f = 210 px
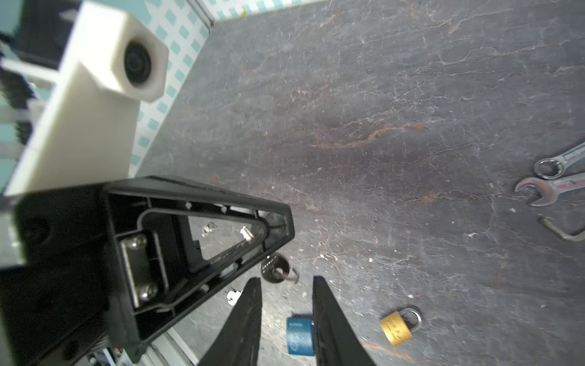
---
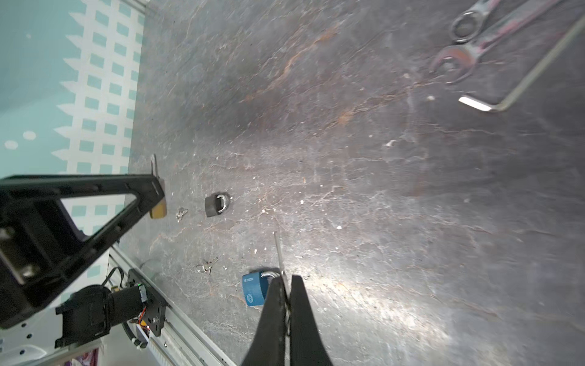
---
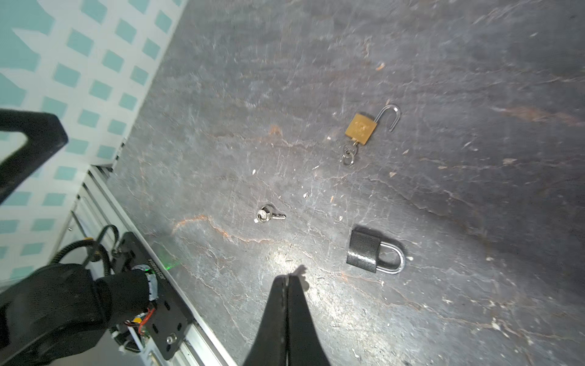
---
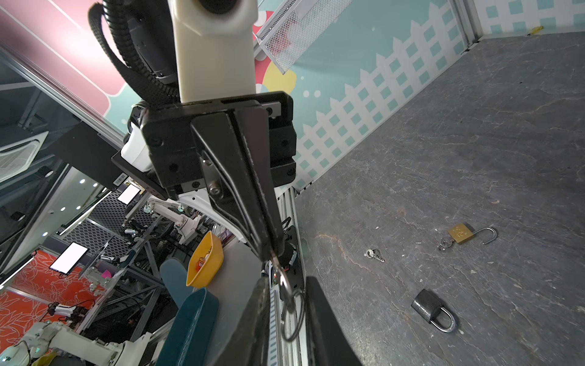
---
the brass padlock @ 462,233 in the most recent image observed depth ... 31.5 cm
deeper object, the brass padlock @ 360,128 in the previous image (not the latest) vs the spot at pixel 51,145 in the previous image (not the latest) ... The brass padlock @ 360,128 in the previous image (not the latest)
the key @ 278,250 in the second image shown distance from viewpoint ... 25.9 cm
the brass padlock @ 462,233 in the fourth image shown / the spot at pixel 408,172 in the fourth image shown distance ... 18.0 cm
